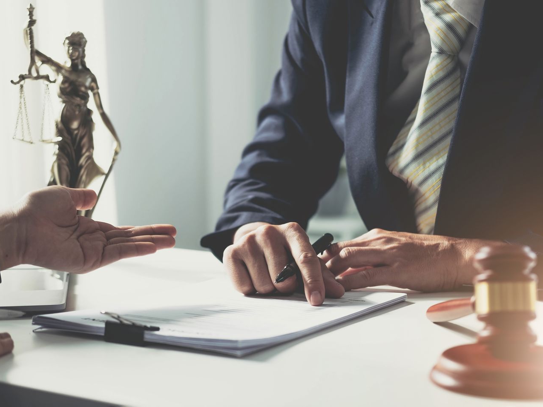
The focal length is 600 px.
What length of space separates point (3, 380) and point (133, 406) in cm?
15

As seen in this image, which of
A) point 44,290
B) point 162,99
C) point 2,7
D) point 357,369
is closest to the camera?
point 357,369

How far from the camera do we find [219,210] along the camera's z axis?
10.2 feet

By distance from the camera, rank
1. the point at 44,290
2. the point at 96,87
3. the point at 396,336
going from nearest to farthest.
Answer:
1. the point at 396,336
2. the point at 44,290
3. the point at 96,87

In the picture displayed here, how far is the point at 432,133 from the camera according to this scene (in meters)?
1.19

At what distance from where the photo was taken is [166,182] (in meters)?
2.84

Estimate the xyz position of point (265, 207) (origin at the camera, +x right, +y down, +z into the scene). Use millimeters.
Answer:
(-12, 10, 1303)

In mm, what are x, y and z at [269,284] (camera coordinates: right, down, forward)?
(-3, 120, 887)

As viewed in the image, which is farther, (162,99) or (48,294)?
(162,99)

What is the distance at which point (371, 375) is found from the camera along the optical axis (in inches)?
20.9

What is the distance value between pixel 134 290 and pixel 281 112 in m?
0.69

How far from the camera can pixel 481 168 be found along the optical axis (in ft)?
3.66

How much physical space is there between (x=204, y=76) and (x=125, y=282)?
212 cm

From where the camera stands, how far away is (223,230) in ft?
3.85

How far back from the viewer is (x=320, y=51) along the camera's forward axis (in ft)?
4.70

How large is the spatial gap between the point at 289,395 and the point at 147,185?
90.5 inches

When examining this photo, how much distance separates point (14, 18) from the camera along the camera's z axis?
6.45 ft

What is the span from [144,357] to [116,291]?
1.42 ft

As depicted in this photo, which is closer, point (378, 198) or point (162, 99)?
point (378, 198)

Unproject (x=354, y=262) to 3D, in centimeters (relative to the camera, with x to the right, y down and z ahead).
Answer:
(13, 10, 96)

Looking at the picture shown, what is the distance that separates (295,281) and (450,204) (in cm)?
42

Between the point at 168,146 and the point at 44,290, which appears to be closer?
the point at 44,290

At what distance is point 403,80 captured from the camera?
133cm
